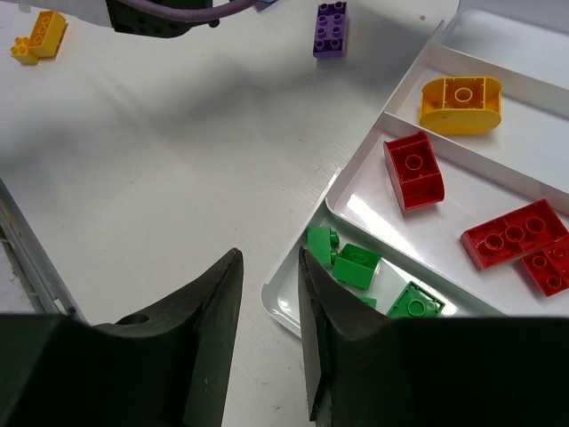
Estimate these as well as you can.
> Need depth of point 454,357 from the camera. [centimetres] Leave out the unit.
3.2
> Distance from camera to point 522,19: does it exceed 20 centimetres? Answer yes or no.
yes
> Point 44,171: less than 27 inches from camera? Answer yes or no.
yes
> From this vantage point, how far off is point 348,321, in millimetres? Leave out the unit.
75
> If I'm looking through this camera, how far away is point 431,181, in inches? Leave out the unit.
10.8
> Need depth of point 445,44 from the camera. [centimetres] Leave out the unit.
34.3
